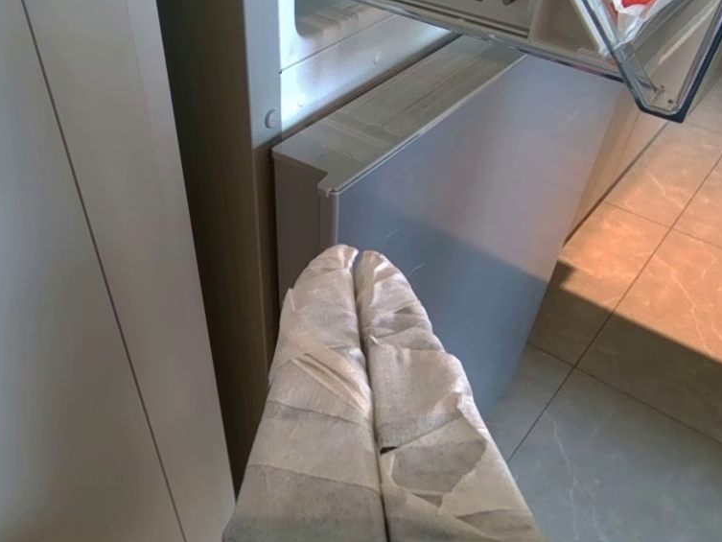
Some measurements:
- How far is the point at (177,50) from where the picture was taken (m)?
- ~0.322 meters.
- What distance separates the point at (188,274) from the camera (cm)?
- ~37.5 centimeters.
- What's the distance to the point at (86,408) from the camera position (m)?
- ~0.338 meters.
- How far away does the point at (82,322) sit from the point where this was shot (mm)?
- ~308 millimeters.
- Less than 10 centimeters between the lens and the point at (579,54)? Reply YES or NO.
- NO.
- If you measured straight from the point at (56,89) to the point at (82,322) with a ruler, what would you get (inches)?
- ~4.8 inches.
